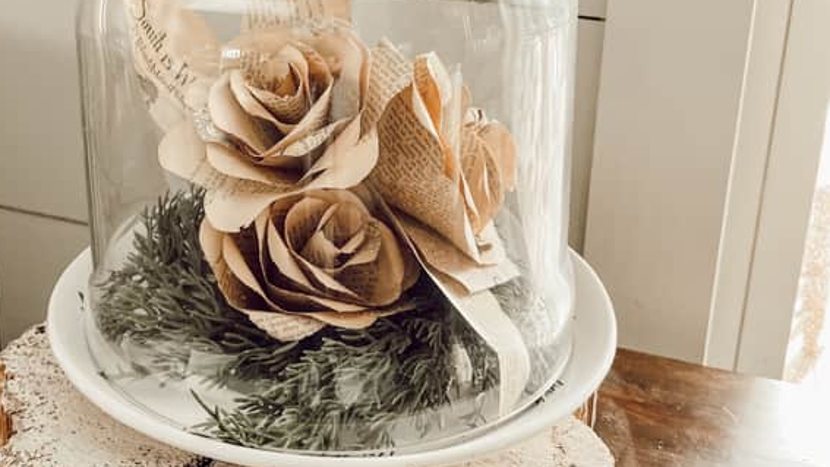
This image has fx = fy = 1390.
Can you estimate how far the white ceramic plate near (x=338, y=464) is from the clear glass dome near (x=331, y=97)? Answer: 0.125 m
